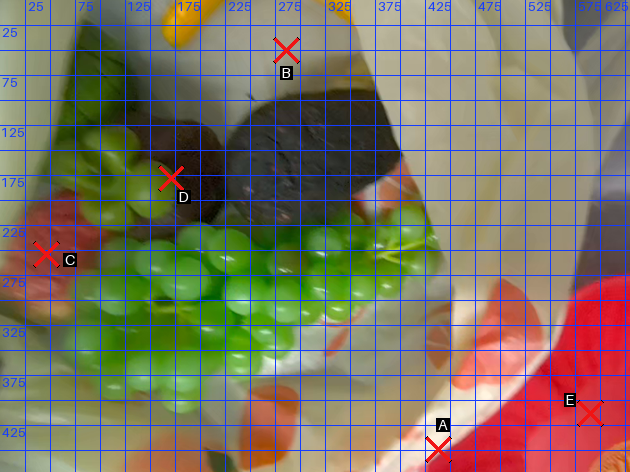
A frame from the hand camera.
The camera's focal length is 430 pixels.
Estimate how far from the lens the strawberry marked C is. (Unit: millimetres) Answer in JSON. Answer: {"result_mm": 224}
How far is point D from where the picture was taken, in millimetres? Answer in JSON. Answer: {"result_mm": 205}
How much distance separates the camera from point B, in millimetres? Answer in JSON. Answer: {"result_mm": 244}
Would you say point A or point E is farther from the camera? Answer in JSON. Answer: {"result": "point E"}
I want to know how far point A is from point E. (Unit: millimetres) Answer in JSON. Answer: {"result_mm": 117}
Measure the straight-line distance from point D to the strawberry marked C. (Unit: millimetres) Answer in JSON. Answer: {"result_mm": 66}
